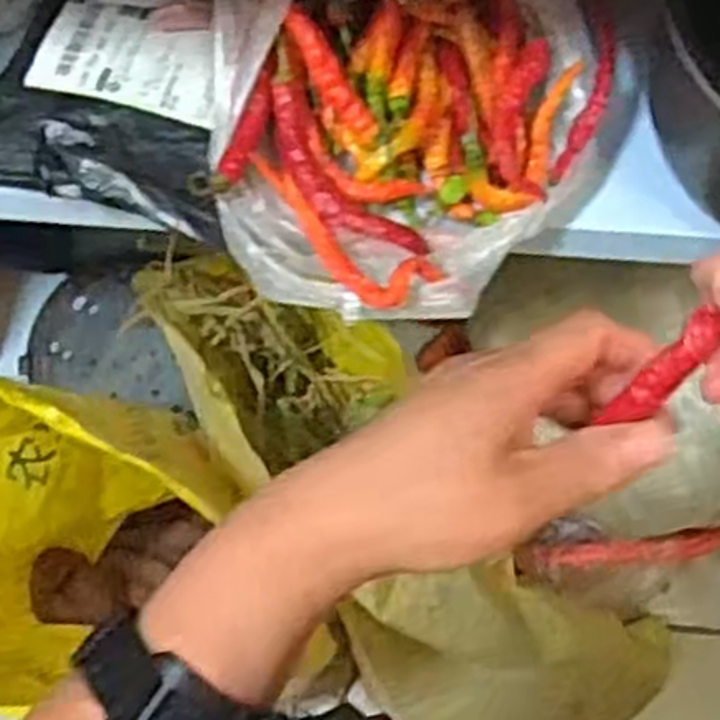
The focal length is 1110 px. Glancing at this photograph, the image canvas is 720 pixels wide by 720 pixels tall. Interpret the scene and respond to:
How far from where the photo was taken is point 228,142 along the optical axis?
0.60 meters

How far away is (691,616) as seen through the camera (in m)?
1.30

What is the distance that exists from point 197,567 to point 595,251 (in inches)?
14.23

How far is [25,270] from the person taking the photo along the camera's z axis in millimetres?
1174

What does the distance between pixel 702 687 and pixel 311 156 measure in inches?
37.30

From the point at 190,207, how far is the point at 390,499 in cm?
30.9

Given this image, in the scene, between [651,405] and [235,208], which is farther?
[235,208]

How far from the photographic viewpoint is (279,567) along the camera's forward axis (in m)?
0.34

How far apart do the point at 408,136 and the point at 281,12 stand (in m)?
0.10

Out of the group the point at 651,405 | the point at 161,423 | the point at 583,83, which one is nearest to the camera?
the point at 651,405

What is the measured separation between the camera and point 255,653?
0.35m

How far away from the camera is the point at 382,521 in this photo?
0.34 metres

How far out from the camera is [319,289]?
60.4 centimetres

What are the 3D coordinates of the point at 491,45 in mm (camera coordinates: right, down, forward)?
(76, -182, 625)

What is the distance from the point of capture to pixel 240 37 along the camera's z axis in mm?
593

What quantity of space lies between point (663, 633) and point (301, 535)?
1.01 meters

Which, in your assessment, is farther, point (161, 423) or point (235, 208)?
point (161, 423)

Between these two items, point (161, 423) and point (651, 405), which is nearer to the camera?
point (651, 405)

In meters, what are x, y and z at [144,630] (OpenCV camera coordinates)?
(-0.065, 0.081, 0.351)

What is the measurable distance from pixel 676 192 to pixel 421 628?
41.0cm

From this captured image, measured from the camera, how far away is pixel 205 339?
38.84 inches

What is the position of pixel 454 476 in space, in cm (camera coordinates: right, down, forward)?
(2.9, 3.5, 34.6)

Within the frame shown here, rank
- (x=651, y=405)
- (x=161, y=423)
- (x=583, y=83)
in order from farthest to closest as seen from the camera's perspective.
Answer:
(x=161, y=423)
(x=583, y=83)
(x=651, y=405)
